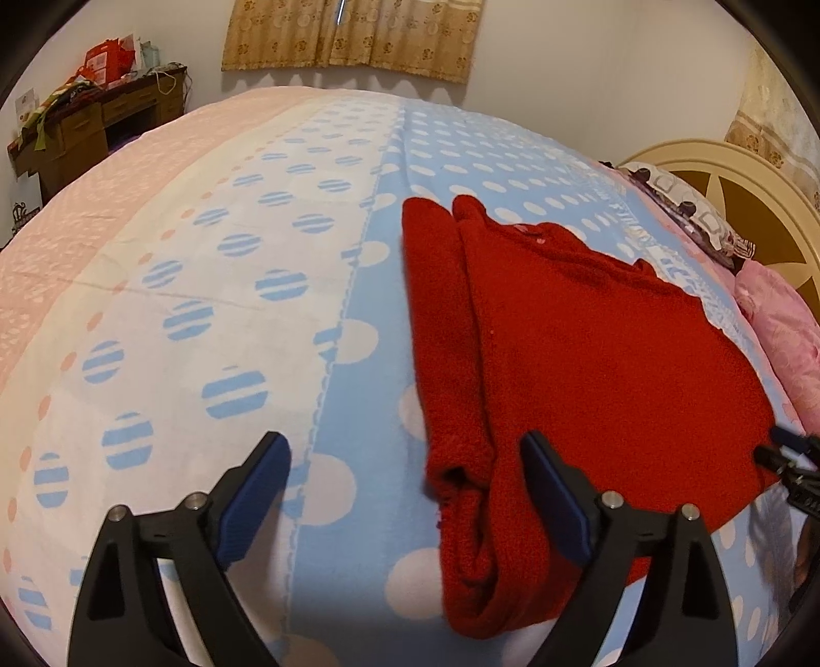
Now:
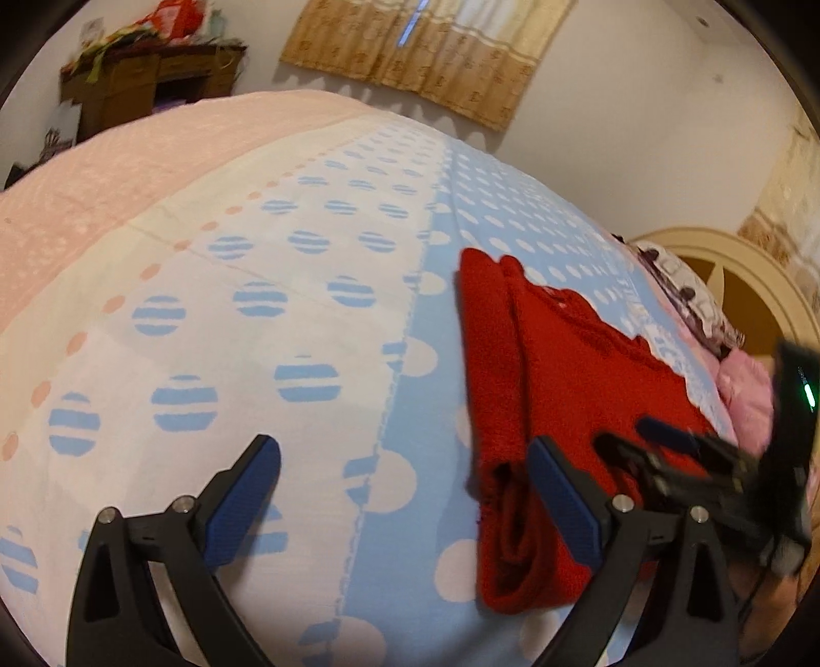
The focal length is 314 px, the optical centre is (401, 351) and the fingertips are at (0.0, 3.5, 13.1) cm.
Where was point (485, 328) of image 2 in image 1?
[432, 287]
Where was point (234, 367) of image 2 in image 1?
[167, 395]
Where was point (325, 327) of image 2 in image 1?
[253, 330]
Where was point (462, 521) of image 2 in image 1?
[416, 527]
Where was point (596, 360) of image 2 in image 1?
[589, 297]
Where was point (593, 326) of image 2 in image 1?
[581, 259]
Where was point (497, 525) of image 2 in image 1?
[455, 534]
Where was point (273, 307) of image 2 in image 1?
[201, 324]
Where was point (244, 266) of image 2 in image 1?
[174, 289]
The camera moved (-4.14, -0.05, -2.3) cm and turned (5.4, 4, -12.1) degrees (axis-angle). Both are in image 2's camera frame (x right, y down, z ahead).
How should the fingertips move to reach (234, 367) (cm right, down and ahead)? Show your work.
Match in image 1: (167, 395)
Lens distortion: too large to triangulate
Estimated depth ≈ 12.5 cm
Right of the camera ≈ -7.3 cm
Down from the camera ≈ 0.7 cm
Offset = (right, down, depth) - fingertips = (-7.3, 0.7, 12.5) - (0.0, 3.5, 13.1) = (-7.3, -2.8, -0.6) cm
Between the fingers? no
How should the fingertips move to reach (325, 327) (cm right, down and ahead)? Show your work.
Match in image 1: (253, 330)
Lens distortion: too large to triangulate
Estimated depth ≈ 16.3 cm
Right of the camera = (x - centre x) · depth / focal length = (325 - 401) · 16.3 / 314 = -3.9 cm
Down from the camera = (y - centre y) · depth / focal length = (327 - 351) · 16.3 / 314 = -1.2 cm
Offset = (right, down, depth) - fingertips = (-3.9, -1.2, 16.3) - (0.0, 3.5, 13.1) = (-3.9, -4.7, 3.2) cm
Between the fingers? no
